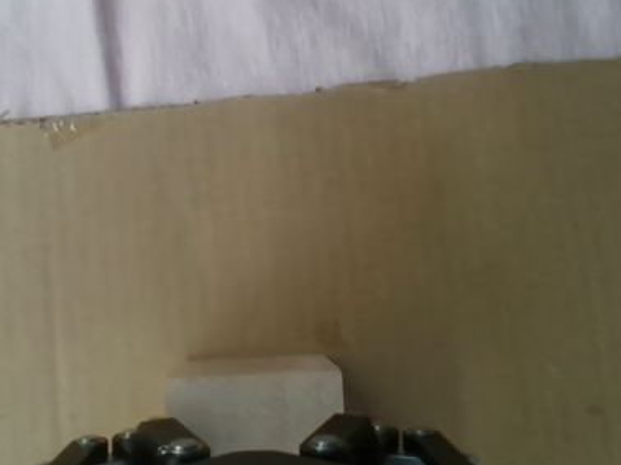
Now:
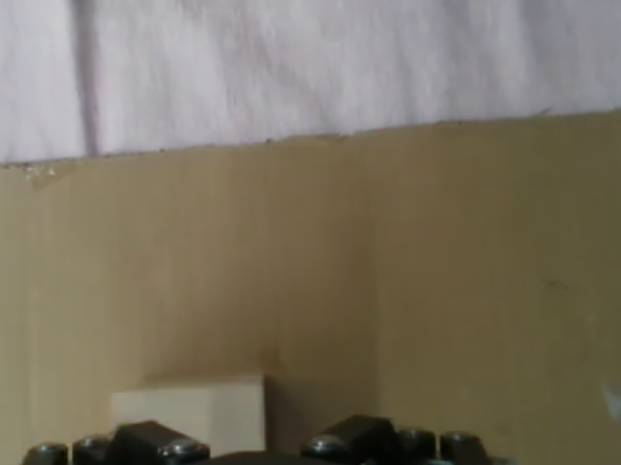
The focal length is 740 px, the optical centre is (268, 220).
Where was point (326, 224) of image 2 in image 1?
[386, 181]
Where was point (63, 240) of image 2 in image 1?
[87, 205]
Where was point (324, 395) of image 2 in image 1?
[391, 374]
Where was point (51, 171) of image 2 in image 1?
[72, 127]
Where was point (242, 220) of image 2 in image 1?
[291, 179]
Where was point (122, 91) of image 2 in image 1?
[149, 35]
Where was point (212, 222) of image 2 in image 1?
[257, 182]
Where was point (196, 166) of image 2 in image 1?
[236, 119]
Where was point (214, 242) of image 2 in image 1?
[260, 204]
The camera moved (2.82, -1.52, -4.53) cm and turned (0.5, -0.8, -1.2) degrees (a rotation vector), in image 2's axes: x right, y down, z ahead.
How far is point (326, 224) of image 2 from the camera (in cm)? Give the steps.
In image 1: (386, 181)
Lens distortion: small
Corrected for the turn = (386, 181) rotated by (-0.5, 0.8, 1.2) degrees = (397, 190)
Disparity in x = 397 − 326 = 71 px
Pixels from centre = 397 − 268 = 129 px
Depth = (focal length × move right − pixels from centre × move ahead) ÷ disparity = (740 × 2.82 − 129 × (-4.53)) ÷ 71 = (2086.8 − (-584.37)) ÷ 71 = 2671.17 ÷ 71 = 37.6 cm
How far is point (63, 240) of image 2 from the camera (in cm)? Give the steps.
In image 1: (87, 205)
Lens distortion: small
Corrected for the turn = (87, 205) rotated by (-0.5, 0.8, 1.2) degrees = (98, 208)
Disparity in x = 98 − 63 = 35 px
Pixels from centre = 98 − 268 = -170 px
Depth = (focal length × move right − pixels from centre × move ahead) ÷ disparity = (740 × 2.82 − (-170) × (-4.53)) ÷ 35 = (2086.8 − 770.1) ÷ 35 = 1316.7 ÷ 35 = 37.6 cm
